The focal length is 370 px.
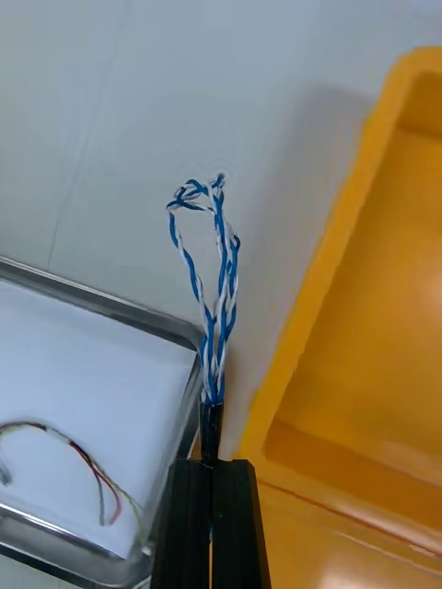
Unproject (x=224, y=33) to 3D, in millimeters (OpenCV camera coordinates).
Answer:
(9, -216, 298)

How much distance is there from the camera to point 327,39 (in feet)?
0.953

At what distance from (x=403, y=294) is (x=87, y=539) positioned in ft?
1.205

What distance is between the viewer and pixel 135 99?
0.308 m

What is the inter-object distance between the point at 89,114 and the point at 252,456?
0.309m

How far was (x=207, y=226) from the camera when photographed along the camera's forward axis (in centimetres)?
31.2

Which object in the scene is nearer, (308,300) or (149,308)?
(308,300)

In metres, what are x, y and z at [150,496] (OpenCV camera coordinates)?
(-0.058, 0.188, 0.335)

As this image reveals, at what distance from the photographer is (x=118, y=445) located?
334 mm

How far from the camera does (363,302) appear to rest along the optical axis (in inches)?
11.93

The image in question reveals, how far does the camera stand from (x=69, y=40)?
1.017 feet

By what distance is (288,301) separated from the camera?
0.311m

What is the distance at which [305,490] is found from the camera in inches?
10.08

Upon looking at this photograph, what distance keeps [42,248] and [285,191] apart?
220 mm

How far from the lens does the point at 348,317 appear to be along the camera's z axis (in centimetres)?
30.5

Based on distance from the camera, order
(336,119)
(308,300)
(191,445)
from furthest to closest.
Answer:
1. (191,445)
2. (336,119)
3. (308,300)

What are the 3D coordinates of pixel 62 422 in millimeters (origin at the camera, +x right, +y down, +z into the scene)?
(-141, 120, 337)

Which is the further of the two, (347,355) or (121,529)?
(121,529)

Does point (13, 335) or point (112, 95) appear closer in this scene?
point (112, 95)

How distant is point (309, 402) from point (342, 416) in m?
0.030

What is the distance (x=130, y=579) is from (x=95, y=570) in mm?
35

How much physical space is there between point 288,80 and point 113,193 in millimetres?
174

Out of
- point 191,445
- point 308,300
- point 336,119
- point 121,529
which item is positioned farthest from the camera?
point 121,529
